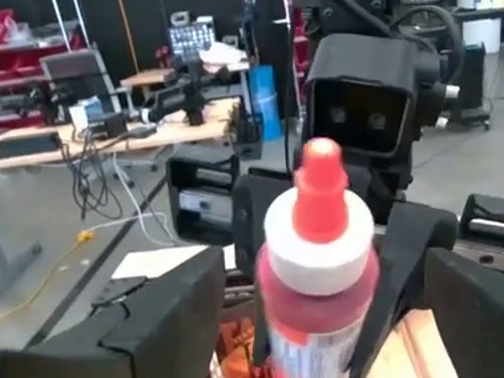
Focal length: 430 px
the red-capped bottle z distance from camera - 11 centimetres
